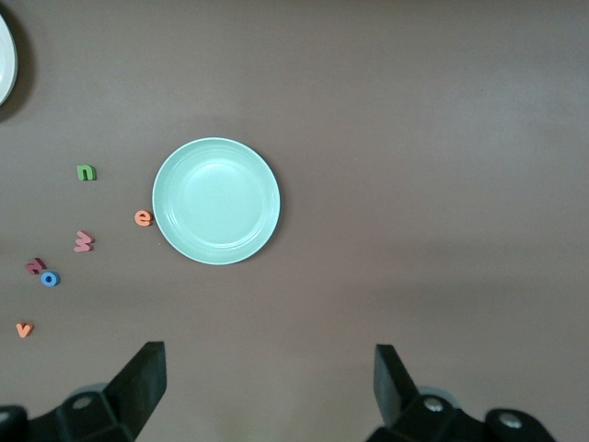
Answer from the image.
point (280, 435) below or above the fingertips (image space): below
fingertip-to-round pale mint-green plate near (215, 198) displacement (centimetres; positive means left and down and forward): [+12, -5, +42]
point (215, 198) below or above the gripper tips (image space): above
